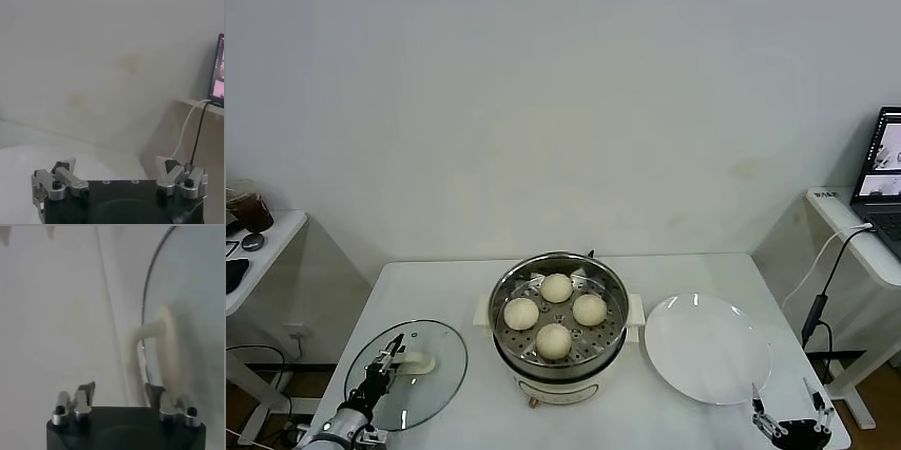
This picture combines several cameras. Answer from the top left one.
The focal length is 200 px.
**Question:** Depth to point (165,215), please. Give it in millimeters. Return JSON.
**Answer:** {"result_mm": 128}

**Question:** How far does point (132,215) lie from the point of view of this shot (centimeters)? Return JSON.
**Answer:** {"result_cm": 12.6}

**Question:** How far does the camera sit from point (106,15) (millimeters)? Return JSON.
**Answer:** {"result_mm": 694}

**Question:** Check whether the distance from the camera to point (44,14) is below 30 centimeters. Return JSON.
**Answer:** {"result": false}

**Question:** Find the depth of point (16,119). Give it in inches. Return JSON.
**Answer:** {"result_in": 27.8}

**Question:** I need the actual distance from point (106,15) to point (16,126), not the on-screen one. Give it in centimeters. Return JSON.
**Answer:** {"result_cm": 49.3}

